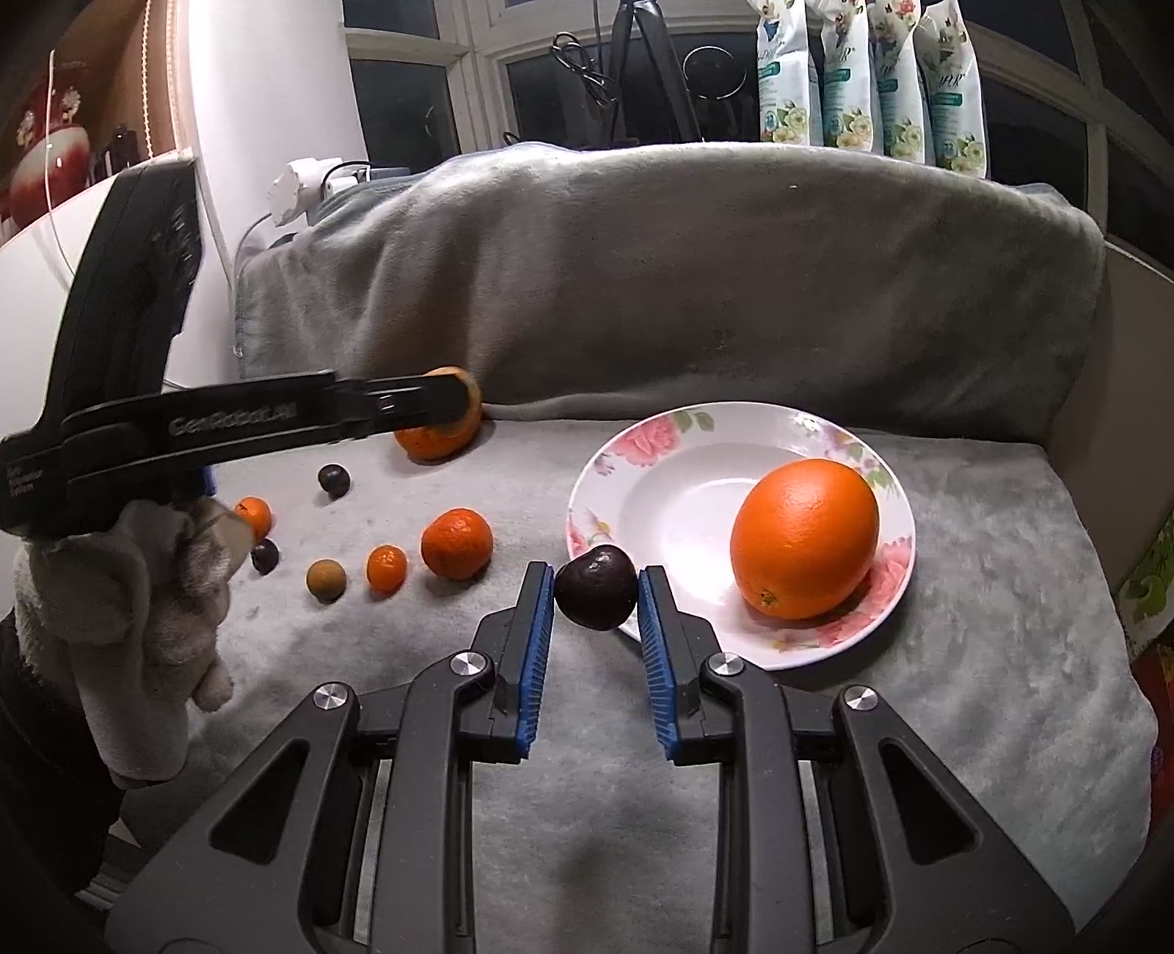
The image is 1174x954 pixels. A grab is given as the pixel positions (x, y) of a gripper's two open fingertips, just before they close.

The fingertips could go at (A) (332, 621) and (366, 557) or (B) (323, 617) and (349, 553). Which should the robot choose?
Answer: B

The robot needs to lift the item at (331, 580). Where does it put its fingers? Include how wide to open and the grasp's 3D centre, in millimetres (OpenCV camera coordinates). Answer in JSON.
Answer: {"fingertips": [[319, 556], [341, 617]], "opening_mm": 64, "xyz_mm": [-162, 75, 240]}

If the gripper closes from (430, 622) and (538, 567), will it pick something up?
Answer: No

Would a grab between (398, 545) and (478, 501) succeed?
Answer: No

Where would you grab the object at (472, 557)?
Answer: [[413, 580], [511, 529]]

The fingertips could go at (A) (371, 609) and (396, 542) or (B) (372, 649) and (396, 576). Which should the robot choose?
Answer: A

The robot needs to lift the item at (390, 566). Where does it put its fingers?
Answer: [[361, 621], [416, 531]]

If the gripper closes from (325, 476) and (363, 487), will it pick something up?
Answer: Yes

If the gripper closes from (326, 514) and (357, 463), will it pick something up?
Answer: Yes

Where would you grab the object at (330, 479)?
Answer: [[330, 510], [348, 466]]

